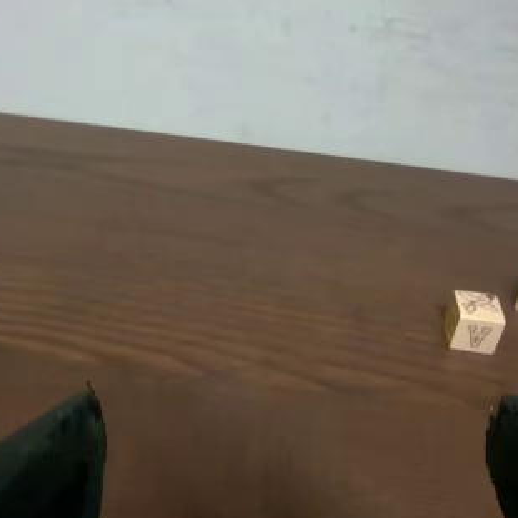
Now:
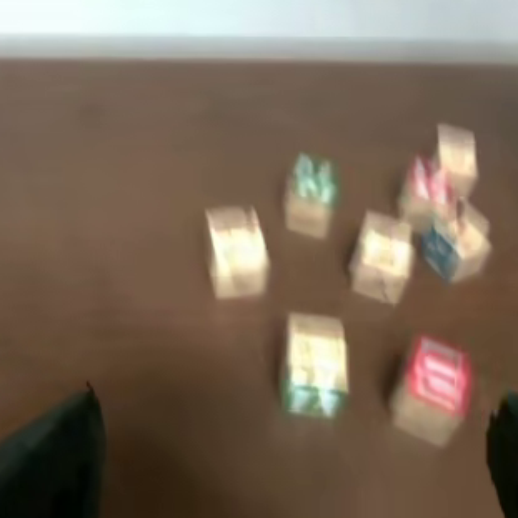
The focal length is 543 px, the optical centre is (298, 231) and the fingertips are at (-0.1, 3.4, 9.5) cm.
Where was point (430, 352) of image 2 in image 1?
out of view
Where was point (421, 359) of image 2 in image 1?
out of view
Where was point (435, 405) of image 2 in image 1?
out of view
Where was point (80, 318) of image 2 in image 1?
[340, 339]
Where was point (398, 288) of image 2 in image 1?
out of view
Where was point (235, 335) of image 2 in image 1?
[466, 382]
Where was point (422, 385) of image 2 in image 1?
out of view
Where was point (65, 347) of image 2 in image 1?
[328, 355]
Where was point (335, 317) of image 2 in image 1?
out of view
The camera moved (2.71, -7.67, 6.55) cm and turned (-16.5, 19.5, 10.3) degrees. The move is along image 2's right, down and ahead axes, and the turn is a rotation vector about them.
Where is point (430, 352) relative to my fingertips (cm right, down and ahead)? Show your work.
Same point in image 1: out of view, so can't triangulate
Depth by eye: about 28.6 cm
Right of the camera = (x - centre x) * depth / focal length = (430 - 298) * 28.6 / 543 = 7.0 cm
Down from the camera = (y - centre y) * depth / focal length = (352 - 231) * 28.6 / 543 = 6.4 cm
Offset = (right, down, depth) - fingertips = (7.0, 6.4, 28.6) - (-0.1, 3.4, 9.5) = (7.1, 3.0, 19.1) cm
Between the fingers? no
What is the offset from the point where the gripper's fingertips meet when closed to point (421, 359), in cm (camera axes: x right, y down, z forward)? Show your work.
Same point in image 1: out of view, so can't triangulate
Depth by eye: about 28.0 cm
Right of the camera = (x - centre x) * depth / focal length = (421 - 298) * 28.0 / 543 = 6.3 cm
Down from the camera = (y - centre y) * depth / focal length = (359 - 231) * 28.0 / 543 = 6.6 cm
Offset = (right, down, depth) - fingertips = (6.3, 6.6, 28.0) - (-0.1, 3.4, 9.5) = (6.4, 3.2, 18.5) cm
Between the fingers? no
